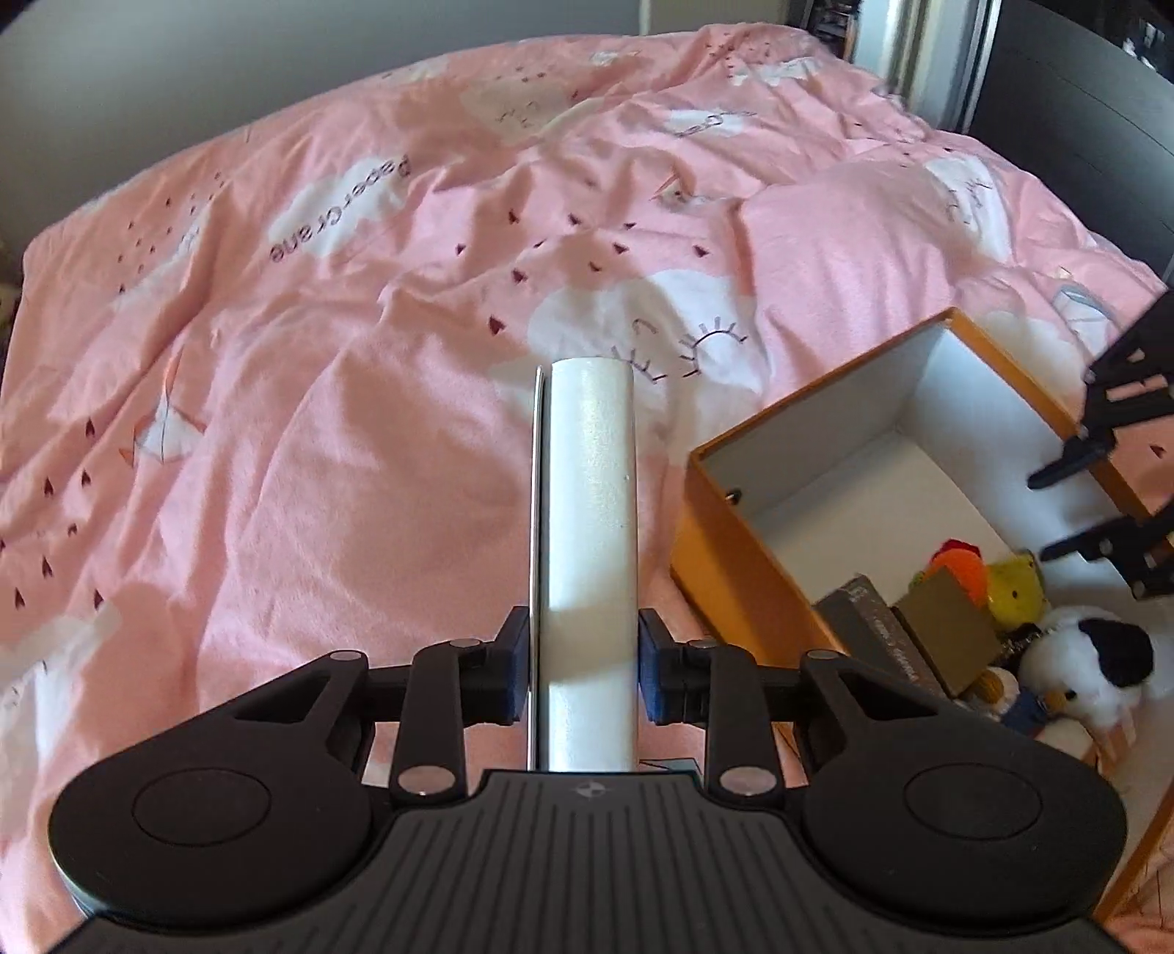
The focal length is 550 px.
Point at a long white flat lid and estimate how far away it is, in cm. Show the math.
Location: (591, 514)
Opposite edges: (530, 564), (637, 565)
Size in the image = √((637 - 530)² + (565 - 564)²) = 107 px
Physical size ≈ 2.7 cm
Depth = focal length · physical size / size in the image = 550 · 2.7 / 107 = 13.9 cm
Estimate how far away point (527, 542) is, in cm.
27.9
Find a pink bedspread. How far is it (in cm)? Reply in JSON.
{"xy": [330, 410], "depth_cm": 29.2}
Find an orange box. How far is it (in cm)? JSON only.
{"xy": [742, 573], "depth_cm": 22.3}
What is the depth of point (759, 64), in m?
0.826
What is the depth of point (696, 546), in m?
0.259
